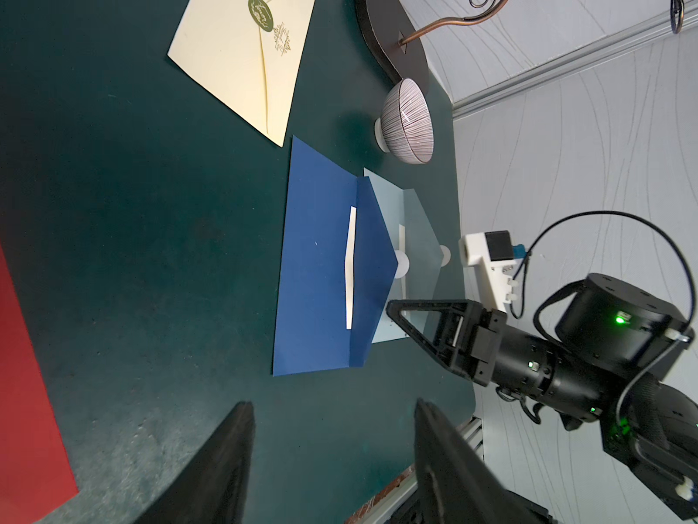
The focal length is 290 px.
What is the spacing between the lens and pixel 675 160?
0.549 metres

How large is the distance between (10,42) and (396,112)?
1.132ft

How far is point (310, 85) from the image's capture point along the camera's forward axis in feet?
1.083

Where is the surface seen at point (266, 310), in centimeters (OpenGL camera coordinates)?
(-7.3, -4.0, -25.6)

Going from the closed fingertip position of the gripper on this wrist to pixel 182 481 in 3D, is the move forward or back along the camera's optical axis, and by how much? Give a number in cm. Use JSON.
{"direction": "back", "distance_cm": 3.2}

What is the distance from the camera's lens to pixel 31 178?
14.6cm

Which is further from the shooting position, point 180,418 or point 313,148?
point 313,148

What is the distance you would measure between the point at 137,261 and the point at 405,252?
36.4 centimetres

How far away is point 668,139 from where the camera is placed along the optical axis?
558 millimetres

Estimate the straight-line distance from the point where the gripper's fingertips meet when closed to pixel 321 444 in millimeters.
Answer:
231

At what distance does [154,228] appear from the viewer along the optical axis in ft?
0.625

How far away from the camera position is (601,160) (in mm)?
614

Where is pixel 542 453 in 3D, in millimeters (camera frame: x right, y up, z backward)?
(384, -355, -610)

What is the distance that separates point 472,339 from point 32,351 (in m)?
0.300

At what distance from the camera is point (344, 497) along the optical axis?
310 mm

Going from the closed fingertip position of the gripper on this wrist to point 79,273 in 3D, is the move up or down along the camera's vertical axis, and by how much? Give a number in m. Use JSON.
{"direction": "up", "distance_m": 0.042}

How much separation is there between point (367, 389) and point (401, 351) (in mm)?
93

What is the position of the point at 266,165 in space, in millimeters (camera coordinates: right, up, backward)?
(-78, 85, -269)

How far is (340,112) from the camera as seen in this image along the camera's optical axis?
369 millimetres

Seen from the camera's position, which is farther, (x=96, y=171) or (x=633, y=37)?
(x=633, y=37)

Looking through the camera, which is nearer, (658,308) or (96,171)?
(96,171)

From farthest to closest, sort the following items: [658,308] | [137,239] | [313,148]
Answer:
[313,148]
[658,308]
[137,239]

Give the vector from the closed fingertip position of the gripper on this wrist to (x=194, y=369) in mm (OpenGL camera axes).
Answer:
(-105, -23, -107)

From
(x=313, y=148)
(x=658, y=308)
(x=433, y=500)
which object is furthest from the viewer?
(x=313, y=148)

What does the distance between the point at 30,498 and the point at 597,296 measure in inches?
15.04

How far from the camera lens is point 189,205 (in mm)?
211

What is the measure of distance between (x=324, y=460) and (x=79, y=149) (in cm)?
30.7
